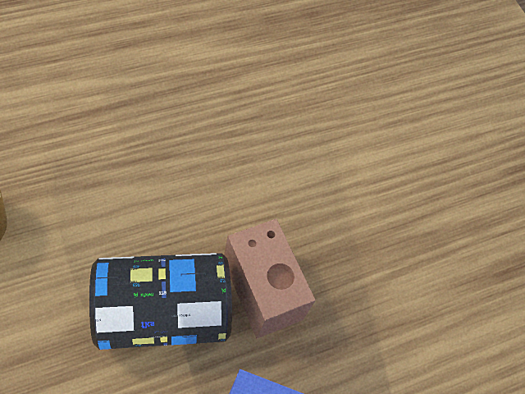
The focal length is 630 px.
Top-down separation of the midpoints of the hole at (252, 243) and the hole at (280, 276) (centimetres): 3.7
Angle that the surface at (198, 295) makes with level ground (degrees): 15
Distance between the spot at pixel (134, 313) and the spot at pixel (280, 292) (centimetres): 11.8
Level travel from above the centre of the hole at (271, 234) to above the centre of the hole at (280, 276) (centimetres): 3.8
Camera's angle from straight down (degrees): 28
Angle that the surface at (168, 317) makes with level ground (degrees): 39
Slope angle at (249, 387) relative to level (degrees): 0
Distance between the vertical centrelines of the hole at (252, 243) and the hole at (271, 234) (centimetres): 1.9
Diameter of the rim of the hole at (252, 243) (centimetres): 0.7
